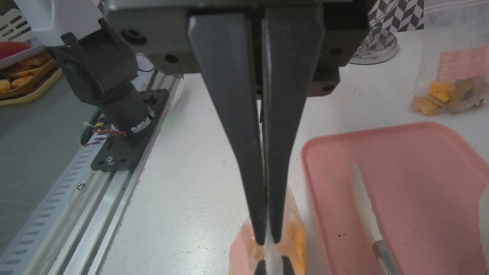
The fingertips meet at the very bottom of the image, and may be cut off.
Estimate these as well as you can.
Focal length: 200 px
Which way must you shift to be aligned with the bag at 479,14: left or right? Right.
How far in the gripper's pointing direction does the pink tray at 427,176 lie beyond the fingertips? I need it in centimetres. 16.1 cm.
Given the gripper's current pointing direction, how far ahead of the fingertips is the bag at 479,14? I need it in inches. 10.5 in.
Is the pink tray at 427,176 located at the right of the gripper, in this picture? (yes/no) Yes.
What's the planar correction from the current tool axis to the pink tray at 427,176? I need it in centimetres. 21.6 cm right, then 5.1 cm down.
